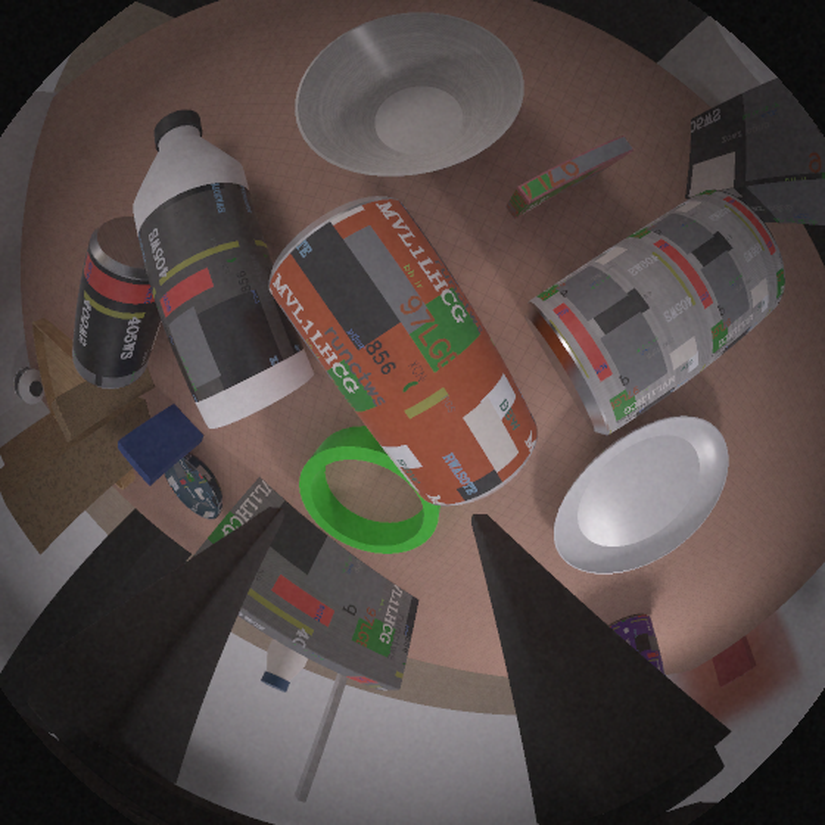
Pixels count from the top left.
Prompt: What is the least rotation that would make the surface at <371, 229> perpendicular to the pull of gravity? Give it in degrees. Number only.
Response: 41

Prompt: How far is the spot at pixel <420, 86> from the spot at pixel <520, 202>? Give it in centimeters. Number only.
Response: 9.2

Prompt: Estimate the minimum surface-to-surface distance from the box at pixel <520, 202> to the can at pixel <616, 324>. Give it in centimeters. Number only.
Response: 3.0

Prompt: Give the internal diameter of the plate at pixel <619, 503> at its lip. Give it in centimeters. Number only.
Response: 14.4

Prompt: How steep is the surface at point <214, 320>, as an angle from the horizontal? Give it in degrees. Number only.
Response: 35

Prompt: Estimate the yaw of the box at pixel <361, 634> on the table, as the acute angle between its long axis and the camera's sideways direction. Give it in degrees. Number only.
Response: 46

